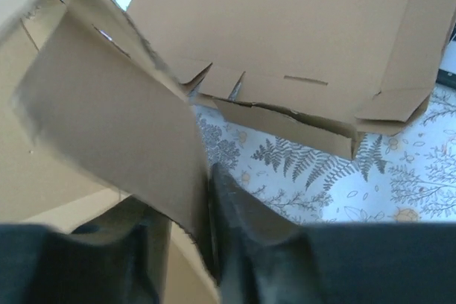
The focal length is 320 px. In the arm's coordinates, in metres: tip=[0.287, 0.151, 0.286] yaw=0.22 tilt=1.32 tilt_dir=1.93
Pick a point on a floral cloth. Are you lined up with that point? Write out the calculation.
Floral cloth: at (425, 173)
Spot straight below the gripper: (191, 168)
Offset right in the picture ≈ 0.135 m
Offset up in the picture ≈ 0.050 m
Picture right, in the arm's axes = (cos(yaw), sin(yaw)) = (cos(0.22), sin(0.22)) = (0.976, 0.218)
Picture up, in the arm's axes = (-sin(yaw), cos(yaw)) = (-0.218, 0.976)
Move = offset right * picture right + offset up * picture up = 0.135 * (0.976, 0.218) + 0.050 * (-0.218, 0.976) = (0.121, 0.078) m
Target = tip + move = (0.287, 0.151) + (0.121, 0.078) = (0.408, 0.229) m
Distance to move = sqrt(0.121^2 + 0.078^2) = 0.144 m
Lined up (within 0.02 m)? 0.144 >= 0.02, so no
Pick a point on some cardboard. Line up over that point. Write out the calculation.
Cardboard: at (316, 24)
Spot straight below the gripper: (191, 168)
Offset right in the picture ≈ 0.057 m
Offset up in the picture ≈ 0.272 m
Picture right, in the arm's axes = (cos(yaw), sin(yaw)) = (cos(0.22), sin(0.22)) = (0.976, 0.218)
Picture up, in the arm's axes = (-sin(yaw), cos(yaw)) = (-0.218, 0.976)
Move = offset right * picture right + offset up * picture up = 0.057 * (0.976, 0.218) + 0.272 * (-0.218, 0.976) = (-0.004, 0.278) m
Target = tip + move = (0.287, 0.151) + (-0.004, 0.278) = (0.283, 0.429) m
Distance to move = sqrt((-0.004)^2 + 0.278^2) = 0.278 m
Lined up to begin with (within 0.02 m)? 0.278 >= 0.02, so no
